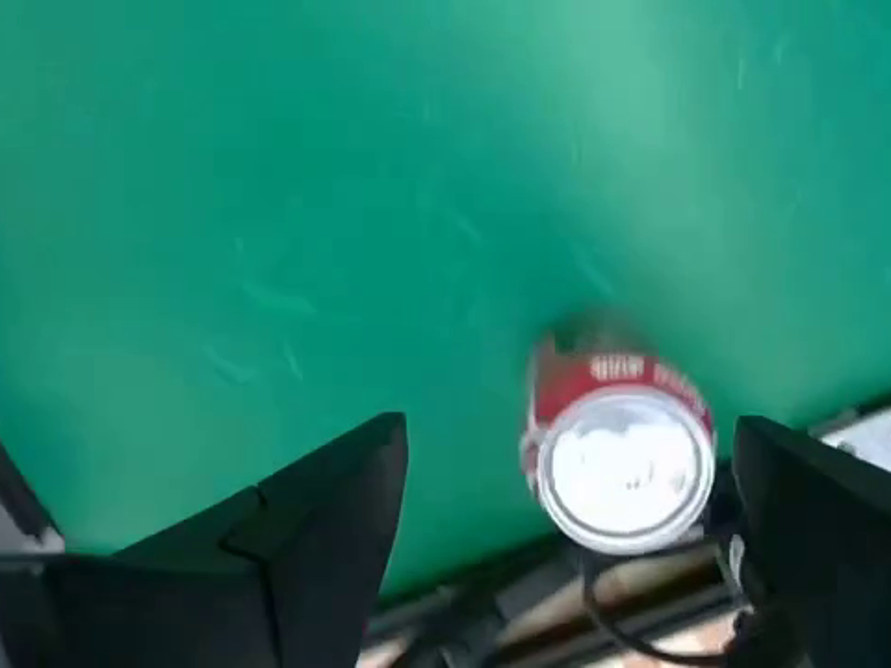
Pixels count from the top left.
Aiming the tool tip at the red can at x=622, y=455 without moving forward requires 2 centimeters right and 5 centimeters down.
